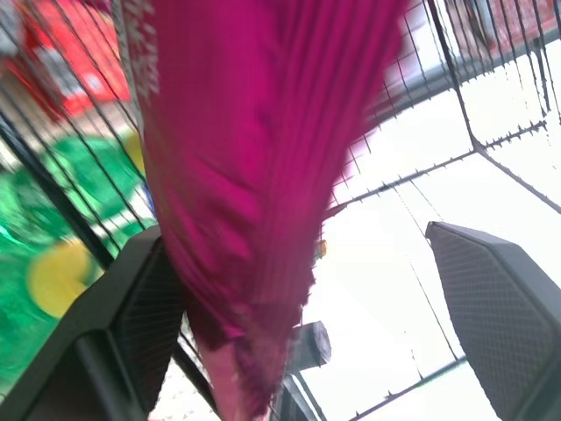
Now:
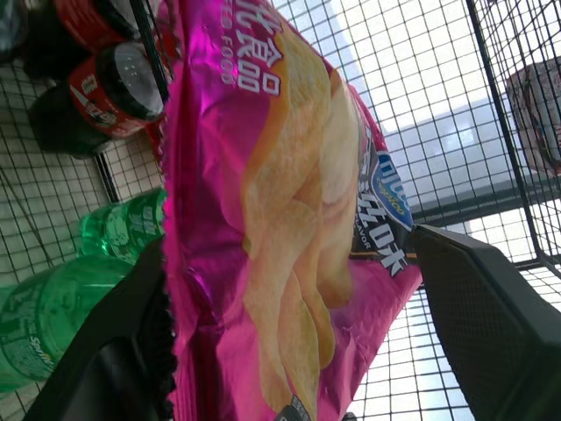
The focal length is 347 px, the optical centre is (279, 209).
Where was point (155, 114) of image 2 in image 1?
[4, 55]
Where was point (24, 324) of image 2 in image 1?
out of view
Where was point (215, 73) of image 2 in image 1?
moved
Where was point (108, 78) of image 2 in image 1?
out of view
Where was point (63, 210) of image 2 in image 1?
out of view
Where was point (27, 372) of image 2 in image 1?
out of view
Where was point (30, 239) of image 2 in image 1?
out of view
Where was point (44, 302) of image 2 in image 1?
out of view
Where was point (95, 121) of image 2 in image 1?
out of view
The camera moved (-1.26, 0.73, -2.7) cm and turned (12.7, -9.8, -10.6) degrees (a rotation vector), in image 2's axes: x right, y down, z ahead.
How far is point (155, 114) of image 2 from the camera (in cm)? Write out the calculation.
Same point in image 1: (4, 55)
Lens distortion: too large to triangulate
Depth ≈ 26.8 cm
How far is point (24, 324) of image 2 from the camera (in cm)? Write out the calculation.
Same point in image 1: out of view, so can't triangulate
Depth ≈ 15.3 cm
